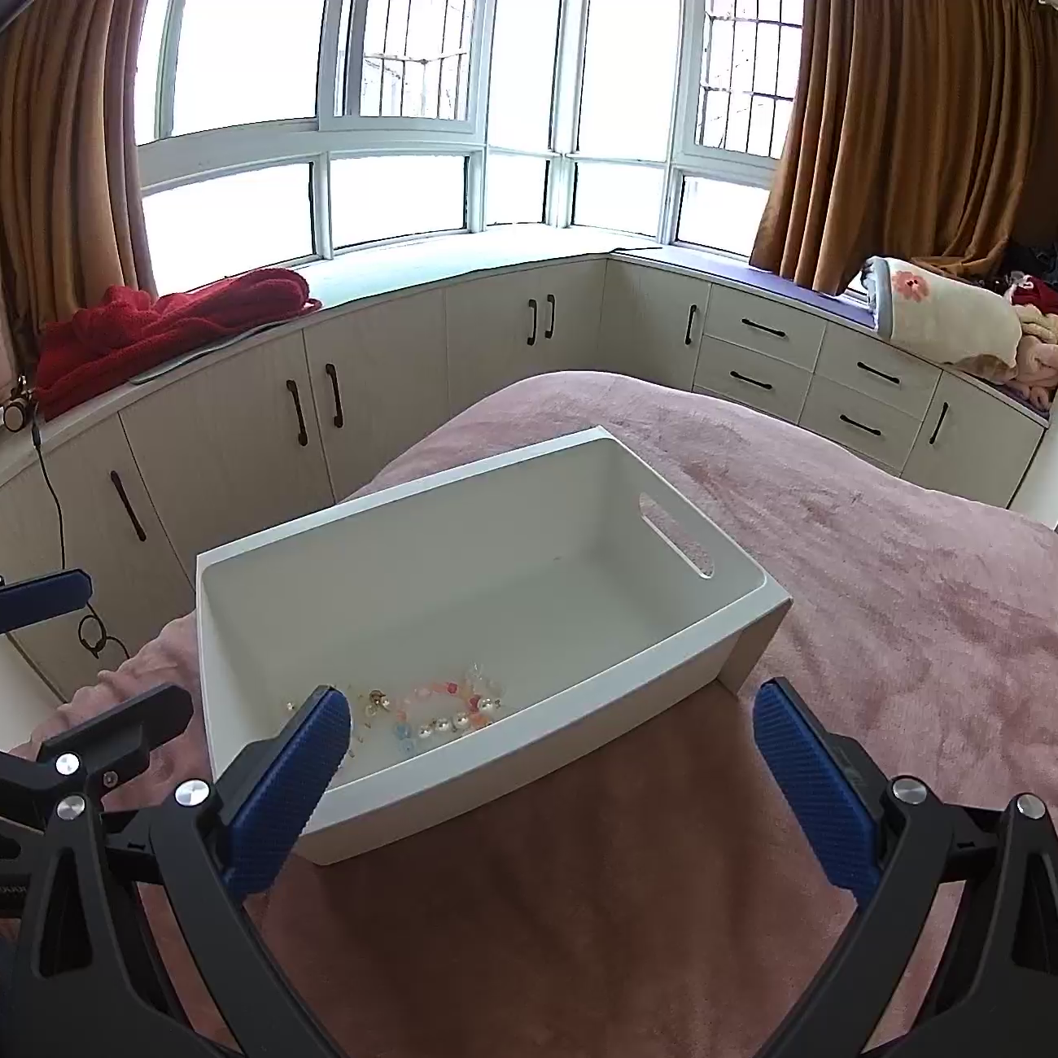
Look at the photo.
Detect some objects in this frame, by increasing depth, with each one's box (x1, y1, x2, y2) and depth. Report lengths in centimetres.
1. beaded bracelet: [358, 665, 502, 758], 29.1 cm
2. white plastic storage bin: [197, 428, 790, 863], 36.8 cm
3. white cabinet: [120, 333, 333, 578], 71.1 cm
4. white cabinet: [304, 291, 449, 500], 92.3 cm
5. white cabinet: [445, 260, 605, 413], 117.9 cm
6. white cabinet: [597, 260, 710, 391], 145.6 cm

